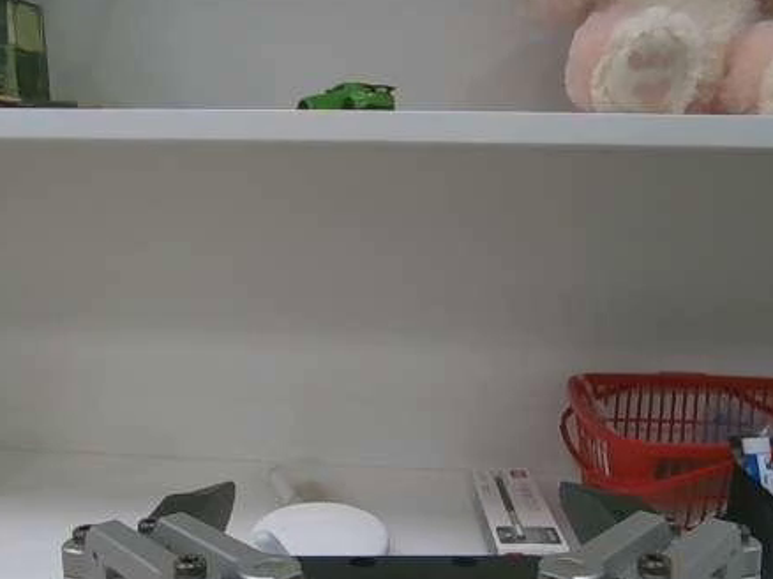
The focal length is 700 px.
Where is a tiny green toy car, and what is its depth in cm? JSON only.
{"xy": [350, 96], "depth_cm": 49.2}
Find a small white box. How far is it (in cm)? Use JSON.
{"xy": [523, 525], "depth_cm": 58.1}
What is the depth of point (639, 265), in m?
0.667
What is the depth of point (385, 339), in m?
0.703
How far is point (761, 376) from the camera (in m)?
0.686
